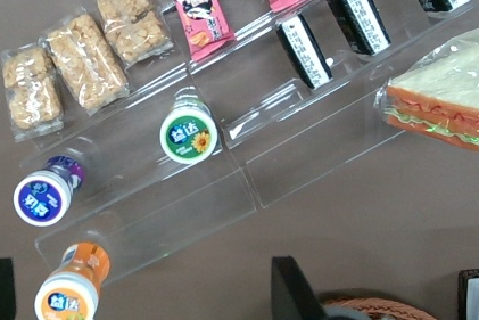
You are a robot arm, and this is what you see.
I want to add a text label beside the blue-lidded jar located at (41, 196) on its side away from the gripper. Should it go to the left or right of the blue-lidded jar?
A) left
B) right
=> A
Shifting my gaze from the sandwich to the blue-lidded jar in this shot, do my eyes move right or left?
A) left
B) right
=> A
For 'the gripper does not have the sandwich on its ___ side' to be inaccurate in the camera view, which word goes in the blank, right or left?
A) right
B) left
=> A
